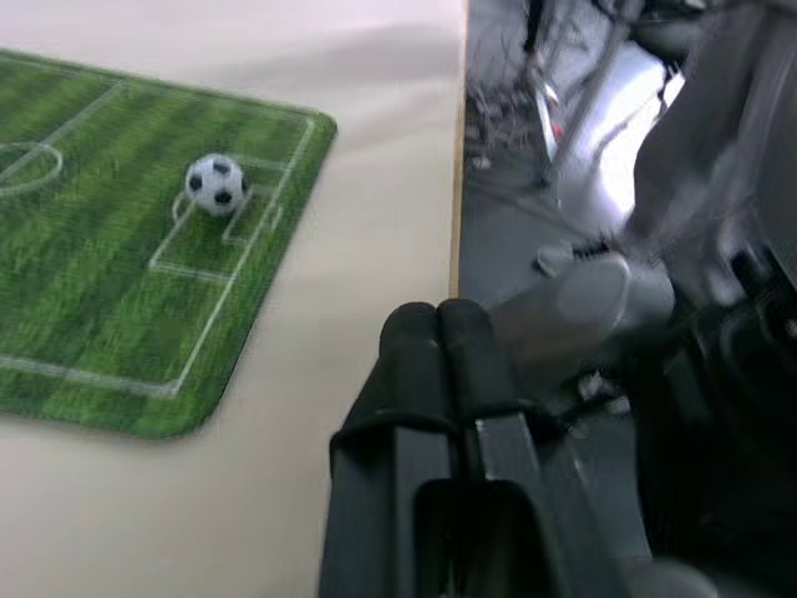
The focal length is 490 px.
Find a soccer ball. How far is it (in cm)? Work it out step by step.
Pixel: (217, 187)
Edge pixels: (193, 164), (241, 205)
Size in the image = sqrt((241 - 193)^2 + (205 - 164)^2) = 63 px
Actual size ≈ 2.4 cm
Distance from the camera = focal length * actual size / size in the image = 490 * 2.4 / 63 = 18.7 cm
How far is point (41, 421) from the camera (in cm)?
13.0
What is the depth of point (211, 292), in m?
0.168
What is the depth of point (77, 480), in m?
0.123
